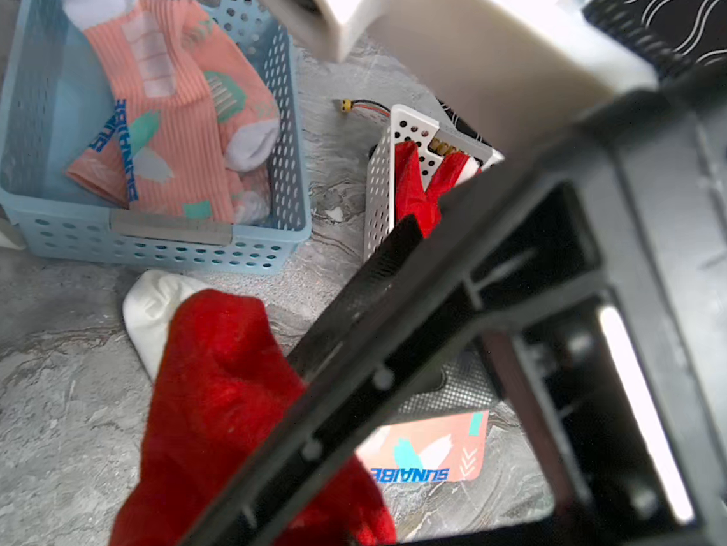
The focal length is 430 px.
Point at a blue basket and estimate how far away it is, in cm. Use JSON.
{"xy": [56, 105], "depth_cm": 38.0}
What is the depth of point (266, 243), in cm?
35.7
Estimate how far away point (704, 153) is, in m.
0.06
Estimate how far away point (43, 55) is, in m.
0.35
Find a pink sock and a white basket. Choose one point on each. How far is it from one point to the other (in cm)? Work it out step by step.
Pink sock: pixel (167, 134), depth ≈ 35.8 cm
White basket: pixel (413, 127), depth ≈ 49.8 cm
Difference across the image ≈ 22.7 cm
Depth difference = 49.8 − 35.8 = 14.0 cm
Distance = √(difference across the image² + depth difference²) = √(22.7² + 14.0²) = 26.7 cm
